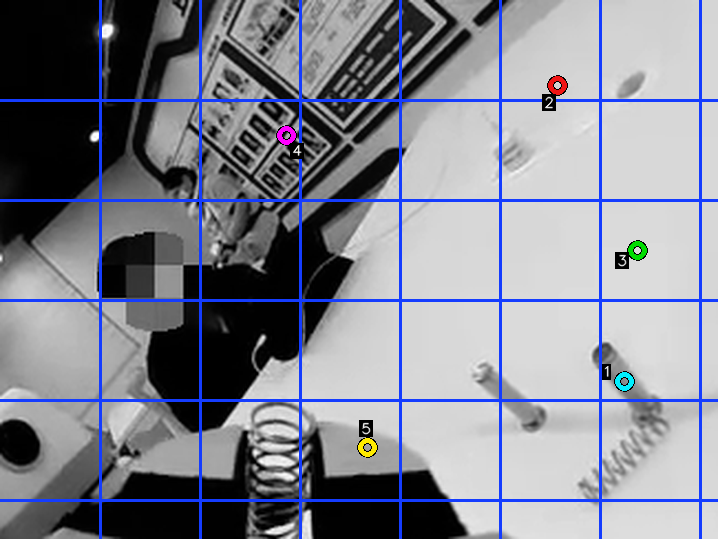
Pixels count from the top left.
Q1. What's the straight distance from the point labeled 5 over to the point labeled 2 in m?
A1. The estimated distance from the point labeled 2 to the point labeled 5 is 0.642 m.

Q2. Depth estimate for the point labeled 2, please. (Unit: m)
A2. The point labeled 2 lies at roughly 0.590 m from the camera.

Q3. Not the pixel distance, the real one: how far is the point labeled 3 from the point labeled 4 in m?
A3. Measured point to point, the point labeled 3 and the point labeled 4 are 3.319 m apart.

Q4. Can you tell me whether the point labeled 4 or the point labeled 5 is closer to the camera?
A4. Between the point labeled 4 and the point labeled 5, the lens is nearest to the point labeled 5.

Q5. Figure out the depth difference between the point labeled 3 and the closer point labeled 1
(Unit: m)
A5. In this image, the point labeled 3 is behind the point labeled 1 by roughly 0.096 m.

